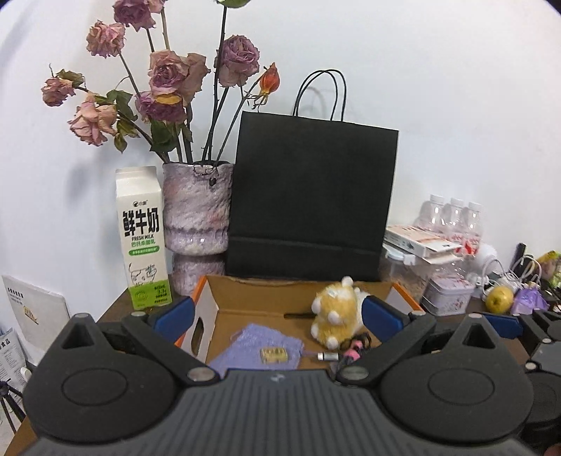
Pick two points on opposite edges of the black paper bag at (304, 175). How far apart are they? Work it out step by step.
Actual size ≈ 24.8 cm
Opposite edges: (233, 169), (393, 183)
Size in the image = √((393 − 233)² + (183 − 169)²) = 161 px
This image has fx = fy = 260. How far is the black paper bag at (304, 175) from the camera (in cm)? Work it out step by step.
Distance from the camera = focal length × actual size ÷ size in the image = 260 × 24.8 ÷ 161 = 40.0 cm
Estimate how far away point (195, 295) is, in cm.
33.7
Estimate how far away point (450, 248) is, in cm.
38.1
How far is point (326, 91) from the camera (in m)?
0.449
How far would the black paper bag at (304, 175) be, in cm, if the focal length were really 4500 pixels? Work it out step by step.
Distance from the camera = focal length × actual size ÷ size in the image = 4500 × 24.8 ÷ 161 = 693.2 cm
